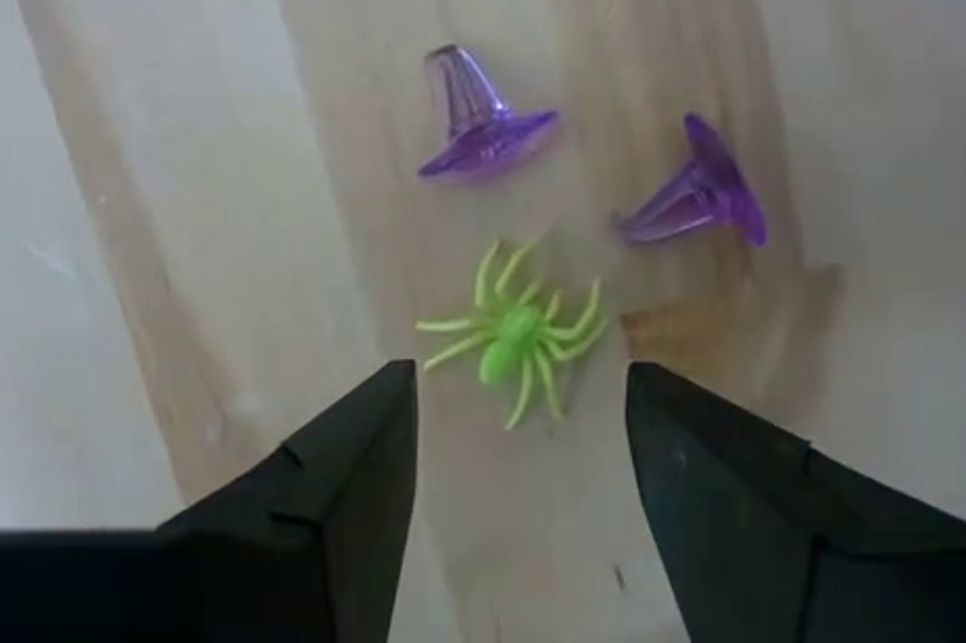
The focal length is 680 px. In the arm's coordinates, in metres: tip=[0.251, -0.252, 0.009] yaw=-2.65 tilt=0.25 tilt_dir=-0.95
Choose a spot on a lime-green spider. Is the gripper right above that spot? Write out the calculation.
Lime-green spider: pixel (516, 335)
Going straight down, the gripper lands at: (521, 371)
Gap right in the image ≈ -0.001 m
Gap up in the image ≈ 0.006 m
Image right, in the arm's axes = (cos(yaw), sin(yaw)) = (cos(-2.65), sin(-2.65)) = (-0.882, -0.472)
Image up, in the arm's axes = (-sin(yaw), cos(yaw)) = (0.472, -0.882)
Move = gap right × image right + gap up × image up = -0.001 × (-0.882, -0.472) + 0.006 × (0.472, -0.882) = (0.004, -0.005) m
Target = tip + move = (0.251, -0.252) + (0.004, -0.005) = (0.255, -0.257) m
Length of the move = √(0.004² + (-0.005)²) = 0.006 m
Lined up (within 0.02 m)? 0.006 < 0.02, so yes
